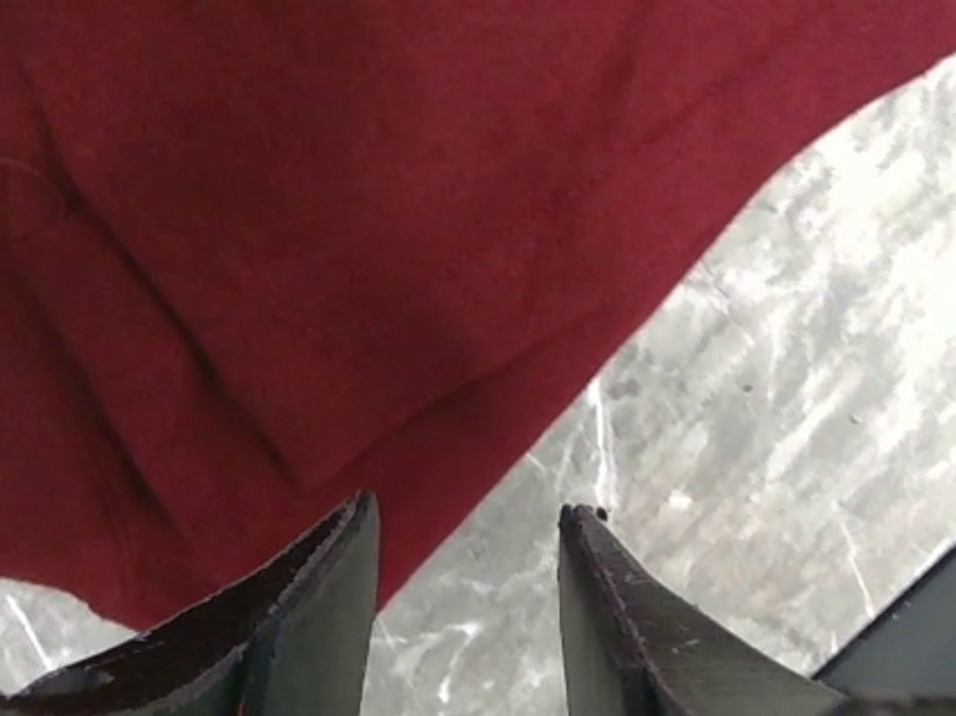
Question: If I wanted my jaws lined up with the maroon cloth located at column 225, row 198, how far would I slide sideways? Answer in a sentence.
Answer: Taken left-right from the claw, the maroon cloth located at column 225, row 198 is located 4.2cm left.

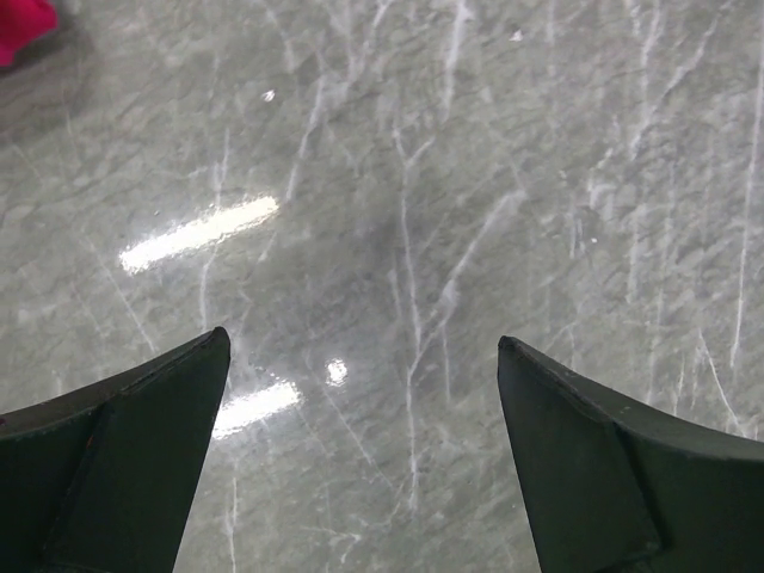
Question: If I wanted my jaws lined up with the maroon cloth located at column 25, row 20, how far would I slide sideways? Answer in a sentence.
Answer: Taken left-right from the claw, the maroon cloth located at column 25, row 20 is located 17.3cm left.

